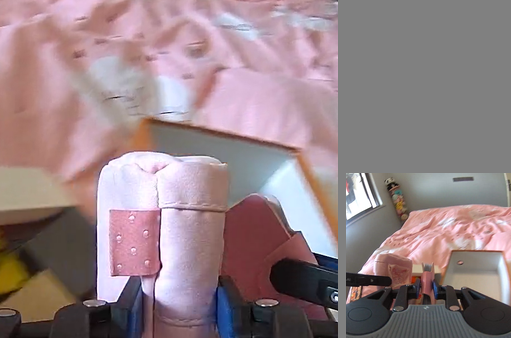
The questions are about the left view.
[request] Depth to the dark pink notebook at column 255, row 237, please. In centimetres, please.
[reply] 22.2 cm
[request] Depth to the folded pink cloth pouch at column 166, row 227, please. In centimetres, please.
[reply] 13.3 cm
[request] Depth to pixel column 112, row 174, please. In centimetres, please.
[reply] 14.1 cm
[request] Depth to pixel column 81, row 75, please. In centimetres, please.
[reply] 51.5 cm
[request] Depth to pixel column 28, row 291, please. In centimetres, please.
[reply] 31.3 cm
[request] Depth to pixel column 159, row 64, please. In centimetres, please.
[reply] 65.0 cm
